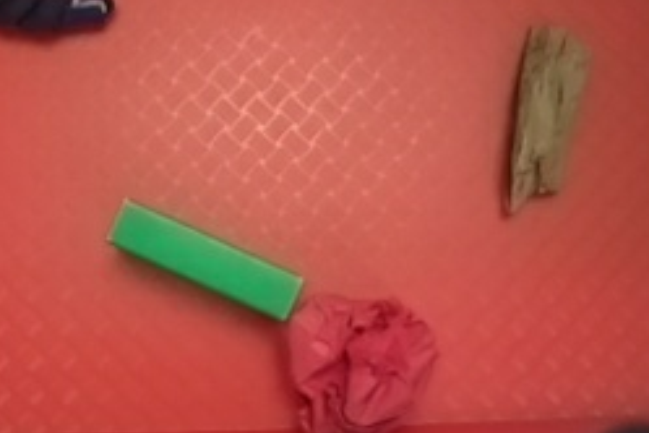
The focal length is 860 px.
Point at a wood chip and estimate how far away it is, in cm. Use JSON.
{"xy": [553, 56], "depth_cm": 28.9}
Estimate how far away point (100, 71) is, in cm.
29.6
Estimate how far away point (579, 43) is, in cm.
29.3
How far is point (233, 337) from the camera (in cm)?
29.0
